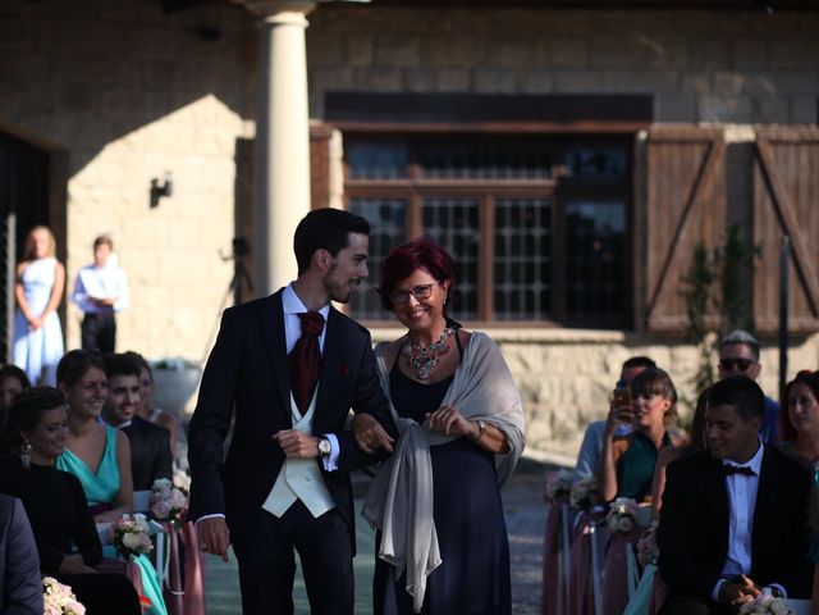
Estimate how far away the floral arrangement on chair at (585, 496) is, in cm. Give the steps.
Endpoints: (583, 478), (583, 510)
Real size: about 14.7 cm
Size in pixels = 510 - 478 = 32 px
Focal length: about 2430 px
Depth = focal length * real size / size in pixels = 2430 * 14.7 / 32 = 1116.3 cm
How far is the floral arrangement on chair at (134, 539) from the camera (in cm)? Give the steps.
Endpoints: (126, 514), (126, 559)
Real size: about 17.9 cm
Size in pixels = 559 - 514 = 45 px
Depth = focal length * real size / size in pixels = 2430 * 17.9 / 45 = 966.6 cm
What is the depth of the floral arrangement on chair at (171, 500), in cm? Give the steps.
Endpoints: (168, 479), (168, 521)
Real size: about 18.2 cm
Size in pixels = 521 - 479 = 42 px
Depth = focal length * real size / size in pixels = 2430 * 18.2 / 42 = 1053.0 cm
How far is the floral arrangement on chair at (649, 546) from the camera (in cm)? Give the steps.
Endpoints: (653, 521), (654, 564)
Real size: about 16.4 cm
Size in pixels = sqrt((654 - 653)^2 + (564 - 521)^2) = 43 px
Depth = focal length * real size / size in pixels = 2430 * 16.4 / 43 = 926.8 cm
